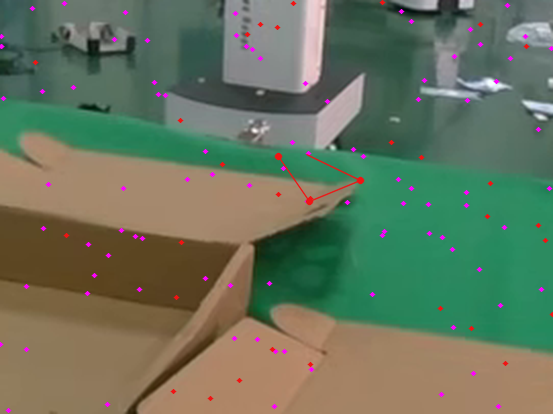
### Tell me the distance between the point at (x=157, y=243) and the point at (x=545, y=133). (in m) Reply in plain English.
Best guess: 2.91 metres.

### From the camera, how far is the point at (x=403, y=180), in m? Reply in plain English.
Estimated at 0.74 metres.

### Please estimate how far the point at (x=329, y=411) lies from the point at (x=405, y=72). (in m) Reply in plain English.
Straight line: 3.59 metres.

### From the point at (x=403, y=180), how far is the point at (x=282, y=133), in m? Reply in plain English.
Approximately 1.80 metres.

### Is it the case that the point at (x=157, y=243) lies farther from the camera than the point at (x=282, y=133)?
no

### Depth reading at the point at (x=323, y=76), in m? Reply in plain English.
Depth: 2.93 metres.

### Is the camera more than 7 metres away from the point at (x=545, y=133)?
no

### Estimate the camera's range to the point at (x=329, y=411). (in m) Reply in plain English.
Roughly 0.40 metres.

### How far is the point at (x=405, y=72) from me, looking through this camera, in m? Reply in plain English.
3.85 metres, roughly.

